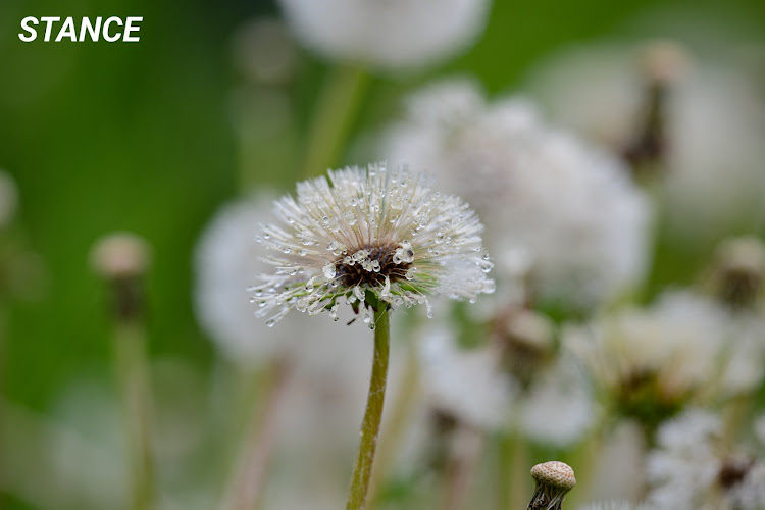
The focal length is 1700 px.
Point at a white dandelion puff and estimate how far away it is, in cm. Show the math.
Pixel: (370, 246)
Edges: (268, 254), (480, 236)
Size in pixels = sqrt((480 - 268)**2 + (254 - 236)**2) = 213 px
Real size ~ 3.5 cm
Depth = focal length * real size / size in pixels = 1700 * 3.5 / 213 = 27.9 cm
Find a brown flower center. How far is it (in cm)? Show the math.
Pixel: (370, 266)
Edges: (336, 270), (410, 263)
Size in pixels = sqrt((410 - 336)**2 + (270 - 263)**2) = 74 px
Real size ~ 1.2 cm
Depth = focal length * real size / size in pixels = 1700 * 1.2 / 74 = 27.6 cm
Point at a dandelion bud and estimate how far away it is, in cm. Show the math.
Pixel: (122, 270)
Edges: (115, 233), (131, 318)
Size in pixels = sqrt((131 - 115)**2 + (318 - 233)**2) = 86 px
Real size ~ 2.0 cm
Depth = focal length * real size / size in pixels = 1700 * 2.0 / 86 = 39.5 cm
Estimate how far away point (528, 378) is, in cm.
36.1
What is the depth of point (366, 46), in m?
0.469
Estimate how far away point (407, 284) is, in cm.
27.6
